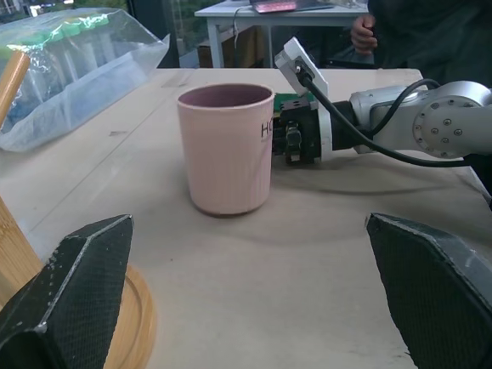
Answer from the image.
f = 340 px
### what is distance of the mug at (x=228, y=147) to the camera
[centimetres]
26.3cm

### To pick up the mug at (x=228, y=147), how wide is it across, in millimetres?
72mm

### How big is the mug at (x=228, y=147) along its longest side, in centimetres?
11.6cm

